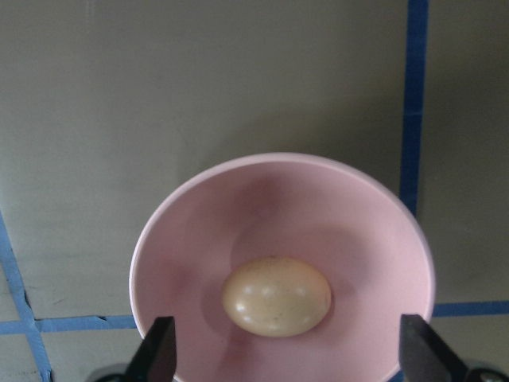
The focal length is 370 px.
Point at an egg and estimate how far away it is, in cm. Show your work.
Location: (276, 296)
Endpoints: (222, 296), (331, 296)
Span in the image = 331 - 222 = 109 px
True span ≈ 5.8 cm
Distance from the camera = focal length * true span / span in the image = 370 * 5.8 / 109 = 19.7 cm
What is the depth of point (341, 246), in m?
0.203
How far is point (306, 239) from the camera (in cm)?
20.7
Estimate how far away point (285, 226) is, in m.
0.206
